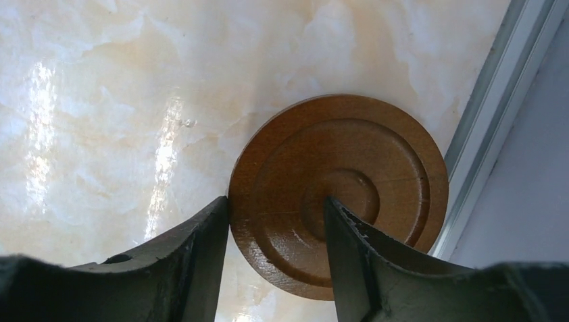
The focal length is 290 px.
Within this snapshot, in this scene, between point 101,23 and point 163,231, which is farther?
point 163,231

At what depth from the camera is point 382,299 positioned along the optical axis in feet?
0.212

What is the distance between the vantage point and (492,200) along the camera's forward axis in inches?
6.29

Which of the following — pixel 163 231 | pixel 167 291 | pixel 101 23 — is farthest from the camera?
pixel 163 231

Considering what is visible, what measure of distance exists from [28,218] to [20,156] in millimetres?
34

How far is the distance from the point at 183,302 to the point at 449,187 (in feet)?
0.476

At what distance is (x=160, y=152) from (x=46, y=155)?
0.056 meters

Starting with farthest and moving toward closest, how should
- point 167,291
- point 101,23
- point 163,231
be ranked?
point 163,231, point 101,23, point 167,291

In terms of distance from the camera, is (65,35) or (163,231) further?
(163,231)

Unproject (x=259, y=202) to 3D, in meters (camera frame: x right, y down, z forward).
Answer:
(-0.012, 0.021, 0.148)

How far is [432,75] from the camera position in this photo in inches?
5.57

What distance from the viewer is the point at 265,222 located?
0.493 ft

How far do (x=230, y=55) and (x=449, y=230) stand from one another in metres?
0.152

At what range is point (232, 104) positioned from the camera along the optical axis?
0.461 feet

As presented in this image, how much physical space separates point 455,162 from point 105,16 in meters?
0.184

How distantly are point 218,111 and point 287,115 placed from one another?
33mm

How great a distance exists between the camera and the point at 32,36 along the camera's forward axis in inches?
5.07

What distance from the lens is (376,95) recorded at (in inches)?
5.62

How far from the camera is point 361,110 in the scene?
139mm

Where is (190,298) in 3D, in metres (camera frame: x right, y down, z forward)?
(-0.026, 0.038, 0.079)

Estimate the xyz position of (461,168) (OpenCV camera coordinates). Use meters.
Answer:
(0.095, 0.004, 0.156)

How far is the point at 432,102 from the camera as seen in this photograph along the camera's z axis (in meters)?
0.145
